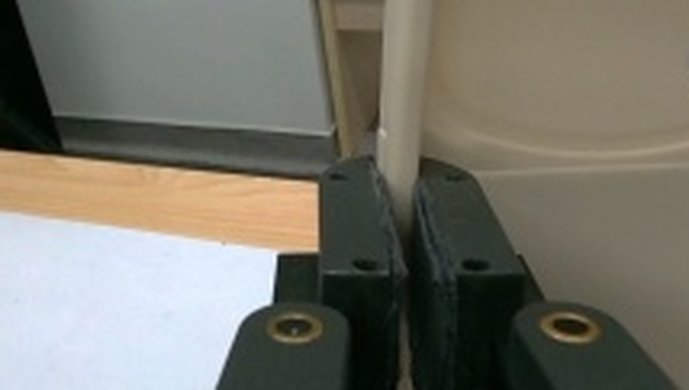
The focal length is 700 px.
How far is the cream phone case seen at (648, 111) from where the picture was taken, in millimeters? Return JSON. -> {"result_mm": 123}
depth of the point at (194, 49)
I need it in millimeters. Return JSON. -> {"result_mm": 1571}
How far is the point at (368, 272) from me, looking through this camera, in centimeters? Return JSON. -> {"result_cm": 7.8}
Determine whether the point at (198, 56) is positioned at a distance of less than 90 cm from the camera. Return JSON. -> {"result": false}
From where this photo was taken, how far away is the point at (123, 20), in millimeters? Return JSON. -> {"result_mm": 1583}
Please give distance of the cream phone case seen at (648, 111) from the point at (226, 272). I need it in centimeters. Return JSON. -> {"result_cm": 28.9}
